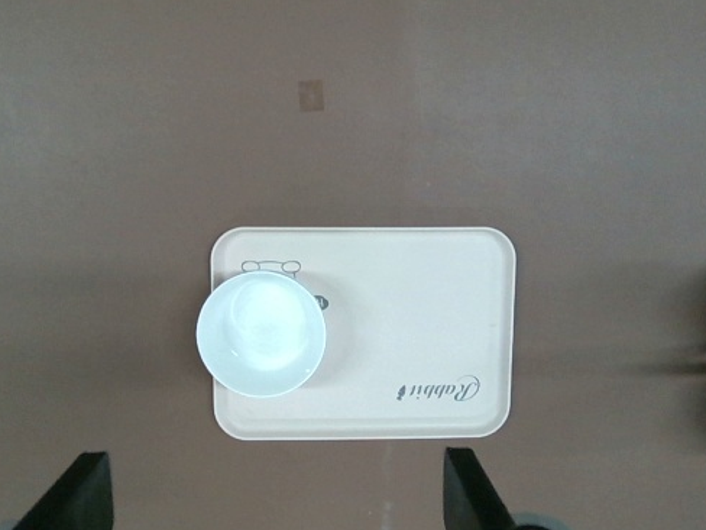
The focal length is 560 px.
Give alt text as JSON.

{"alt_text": "A white bowl resting on the left side of a pale tray on a brown surface, with dark gripper fingers at the bottom edge."}

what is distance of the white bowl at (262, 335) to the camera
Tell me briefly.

The white bowl at (262, 335) sits about 0.555 m away.

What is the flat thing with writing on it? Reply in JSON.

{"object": "tray"}

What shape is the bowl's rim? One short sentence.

The bowl's rim is round.

